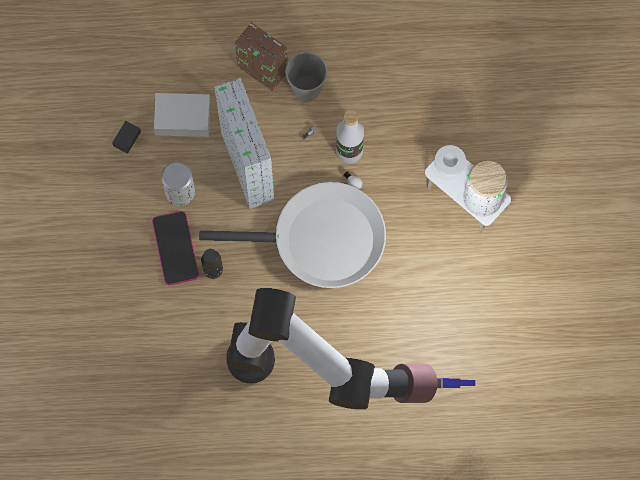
<question>In this picture, how far from the camera is the block at (126, 137)?</question>
<answer>4.51 meters</answer>
<question>What depth would a depth sensor at the camera report for the box at (245, 143)?</question>
<answer>4.21 meters</answer>
<question>For this image, determine the depth of the surface at (479, 218).</question>
<answer>4.38 meters</answer>
<question>Find the distance between the surface at (254, 92) and the camera.</question>
<answer>4.56 meters</answer>
